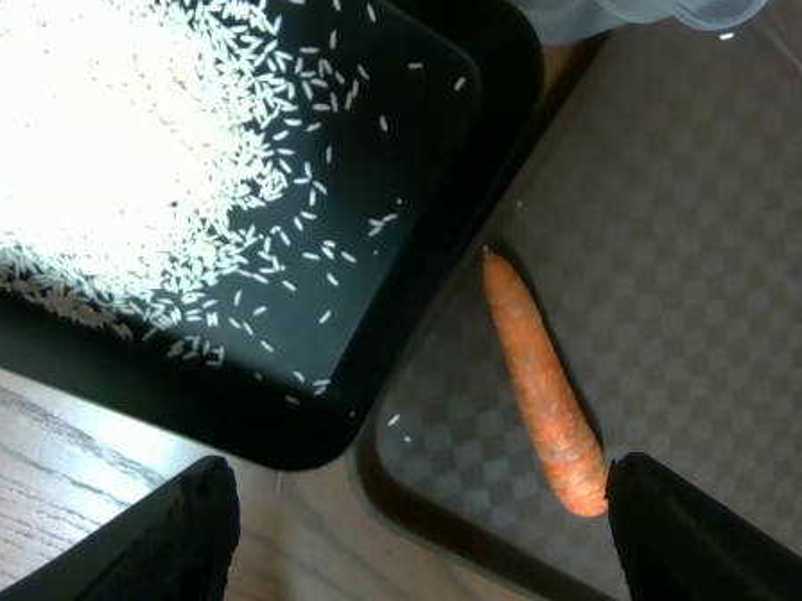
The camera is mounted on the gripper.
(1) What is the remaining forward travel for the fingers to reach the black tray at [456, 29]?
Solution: The black tray at [456, 29]: 0.176 metres.
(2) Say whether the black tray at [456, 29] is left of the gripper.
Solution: No.
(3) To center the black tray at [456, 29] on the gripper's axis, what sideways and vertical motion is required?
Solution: You'd move 0.015 metres right and 0.060 metres up.
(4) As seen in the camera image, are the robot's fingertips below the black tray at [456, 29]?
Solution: Yes.
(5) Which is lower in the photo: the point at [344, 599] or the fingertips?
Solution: In the photo, the point at [344, 599] appears lower than the fingertips.
